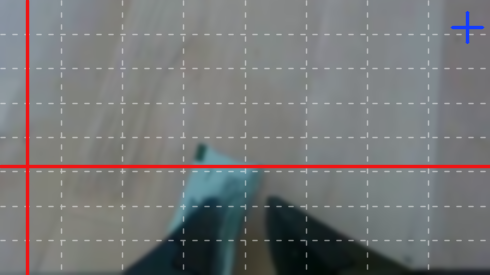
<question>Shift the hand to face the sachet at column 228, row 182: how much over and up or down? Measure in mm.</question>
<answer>Left 5 millimetres; up 8 millimetres.</answer>
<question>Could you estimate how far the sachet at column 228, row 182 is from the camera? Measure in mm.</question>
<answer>109 millimetres.</answer>
